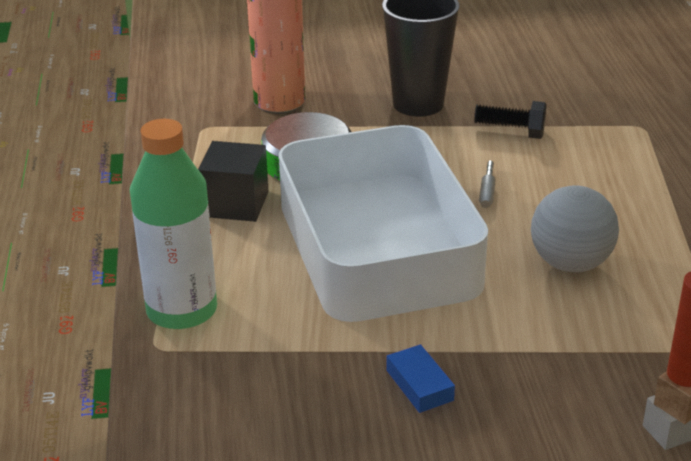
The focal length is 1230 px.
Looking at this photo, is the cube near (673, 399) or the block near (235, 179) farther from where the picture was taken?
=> The block
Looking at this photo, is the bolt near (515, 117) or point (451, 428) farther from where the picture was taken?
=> The bolt near (515, 117)
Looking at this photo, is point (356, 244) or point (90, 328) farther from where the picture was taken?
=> Point (90, 328)
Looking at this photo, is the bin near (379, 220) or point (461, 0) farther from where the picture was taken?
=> Point (461, 0)
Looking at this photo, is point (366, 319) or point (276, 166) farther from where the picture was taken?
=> Point (276, 166)
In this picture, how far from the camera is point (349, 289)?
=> About 95.3 centimeters
